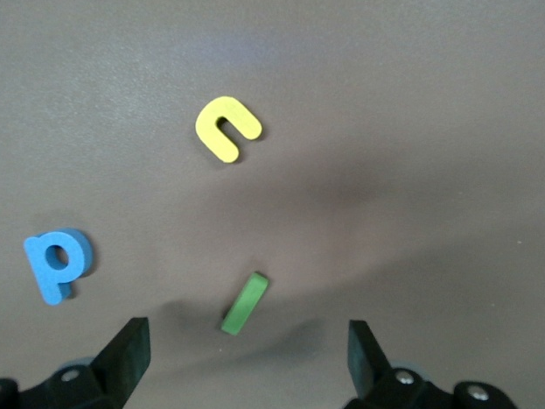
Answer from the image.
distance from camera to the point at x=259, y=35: 14.4 centimetres.
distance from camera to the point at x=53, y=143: 15.1 centimetres.
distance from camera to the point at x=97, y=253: 16.0 centimetres.
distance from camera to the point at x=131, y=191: 15.5 centimetres.
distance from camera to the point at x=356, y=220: 15.9 centimetres.
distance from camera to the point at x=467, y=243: 16.1 centimetres.
